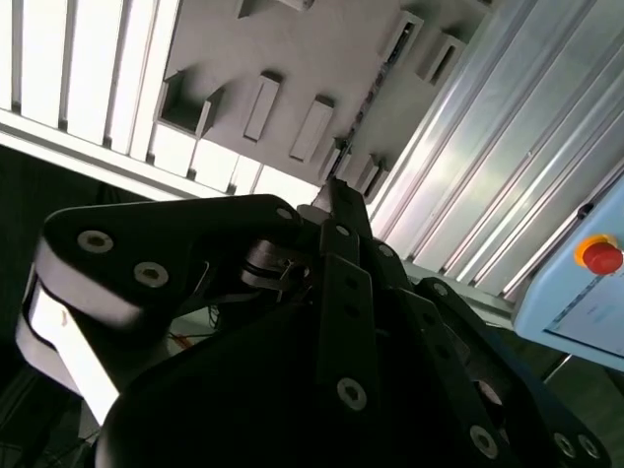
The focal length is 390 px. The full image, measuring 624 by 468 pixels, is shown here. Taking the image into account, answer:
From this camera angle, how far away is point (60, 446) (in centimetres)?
206.2

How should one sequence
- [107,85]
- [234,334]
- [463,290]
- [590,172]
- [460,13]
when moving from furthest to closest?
[463,290] → [590,172] → [107,85] → [460,13] → [234,334]

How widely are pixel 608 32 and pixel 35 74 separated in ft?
1.508

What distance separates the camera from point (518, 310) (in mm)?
413

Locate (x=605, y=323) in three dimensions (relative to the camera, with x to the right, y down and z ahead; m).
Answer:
(0.311, 0.095, 0.410)

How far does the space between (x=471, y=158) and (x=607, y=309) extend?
22.4 centimetres

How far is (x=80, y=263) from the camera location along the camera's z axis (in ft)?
0.233

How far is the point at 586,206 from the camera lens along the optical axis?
0.362 meters

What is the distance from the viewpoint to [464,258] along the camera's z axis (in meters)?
0.411

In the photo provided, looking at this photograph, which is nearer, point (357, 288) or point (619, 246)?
point (357, 288)

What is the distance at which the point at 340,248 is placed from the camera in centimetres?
11.5

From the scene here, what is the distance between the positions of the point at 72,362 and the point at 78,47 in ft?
1.073

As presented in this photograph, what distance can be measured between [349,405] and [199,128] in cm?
27.5

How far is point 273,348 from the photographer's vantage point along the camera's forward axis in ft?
0.254

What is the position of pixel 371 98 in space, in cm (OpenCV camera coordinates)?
(4.8, -11.1, 31.8)

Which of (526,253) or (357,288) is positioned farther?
(526,253)

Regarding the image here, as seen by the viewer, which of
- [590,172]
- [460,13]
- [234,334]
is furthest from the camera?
[590,172]

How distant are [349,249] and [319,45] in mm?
236

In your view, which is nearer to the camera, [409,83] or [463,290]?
[409,83]

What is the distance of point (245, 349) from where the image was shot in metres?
0.075

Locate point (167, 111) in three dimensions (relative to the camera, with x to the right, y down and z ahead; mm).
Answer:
(-115, -97, 307)

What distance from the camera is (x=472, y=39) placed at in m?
0.298
